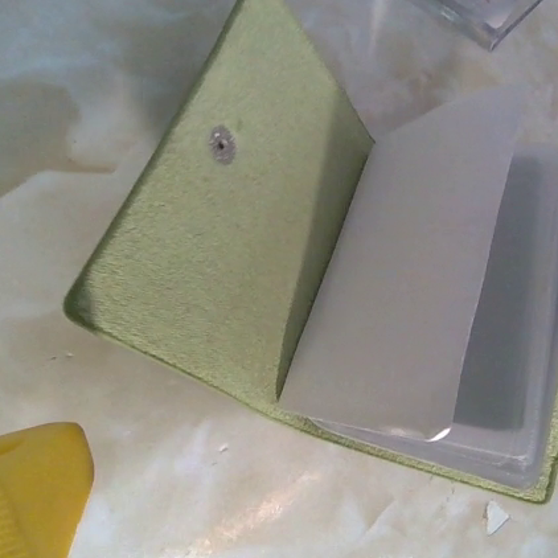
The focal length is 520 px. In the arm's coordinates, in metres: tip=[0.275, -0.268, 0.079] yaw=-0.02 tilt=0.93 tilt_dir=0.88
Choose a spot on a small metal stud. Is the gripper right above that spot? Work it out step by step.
Small metal stud: pixel (222, 143)
Going straight down, the gripper lands at: (198, 428)
Gap right in the image ≈ -0.011 m (measured in the arm's xy plane; from this camera angle, the point appears right of the landing spot)
Gap up in the image ≈ 0.069 m
Image right, in the arm's axes = (cos(yaw), sin(yaw)) = (cos(-0.02), sin(-0.02)) = (1.000, -0.020)
Image up, in the arm's axes = (-sin(yaw), cos(yaw)) = (0.020, 1.000)
Move = gap right * image right + gap up * image up = -0.011 * (1.000, -0.020) + 0.069 * (0.020, 1.000) = (-0.010, 0.069) m
Goal = tip + move = (0.275, -0.268) + (-0.010, 0.069) = (0.265, -0.199) m
Length of the move = sqrt((-0.010)^2 + 0.069^2) = 0.070 m
Lined up (within 0.02 m)? 0.070 >= 0.02, so no
